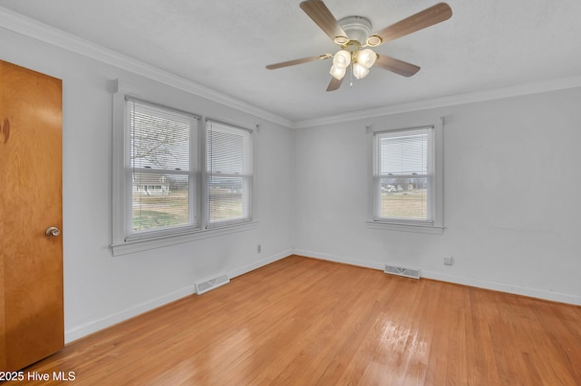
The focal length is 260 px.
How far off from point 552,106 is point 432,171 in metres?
1.47

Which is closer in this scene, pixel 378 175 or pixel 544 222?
pixel 544 222

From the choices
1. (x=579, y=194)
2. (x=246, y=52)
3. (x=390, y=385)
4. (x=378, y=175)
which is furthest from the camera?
(x=378, y=175)

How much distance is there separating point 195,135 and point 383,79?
2407mm

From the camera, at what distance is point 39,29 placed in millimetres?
2050

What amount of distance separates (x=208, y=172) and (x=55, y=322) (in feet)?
6.65

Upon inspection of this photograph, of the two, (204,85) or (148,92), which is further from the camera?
(204,85)

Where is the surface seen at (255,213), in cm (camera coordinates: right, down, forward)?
(-57, 33, 424)

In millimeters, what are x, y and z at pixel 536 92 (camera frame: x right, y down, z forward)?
(3032, -1241, 3061)

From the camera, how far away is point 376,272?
4056 millimetres

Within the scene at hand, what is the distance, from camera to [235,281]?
3.71 m

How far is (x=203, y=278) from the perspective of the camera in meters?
3.40

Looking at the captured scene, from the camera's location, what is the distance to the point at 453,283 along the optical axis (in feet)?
11.6

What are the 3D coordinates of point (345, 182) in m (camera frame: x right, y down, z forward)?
(0.99, -0.19, 4.53)

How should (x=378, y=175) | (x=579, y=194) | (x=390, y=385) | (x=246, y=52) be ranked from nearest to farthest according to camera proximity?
1. (x=390, y=385)
2. (x=246, y=52)
3. (x=579, y=194)
4. (x=378, y=175)

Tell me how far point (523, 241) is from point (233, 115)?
4.24 m

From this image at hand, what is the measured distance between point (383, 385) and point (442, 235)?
8.44 ft

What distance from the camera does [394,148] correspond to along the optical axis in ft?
13.3

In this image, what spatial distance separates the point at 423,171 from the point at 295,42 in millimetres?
2705

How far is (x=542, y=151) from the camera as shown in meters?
3.05

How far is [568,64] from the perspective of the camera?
101 inches

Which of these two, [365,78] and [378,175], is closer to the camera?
[365,78]

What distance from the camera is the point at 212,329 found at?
2461mm
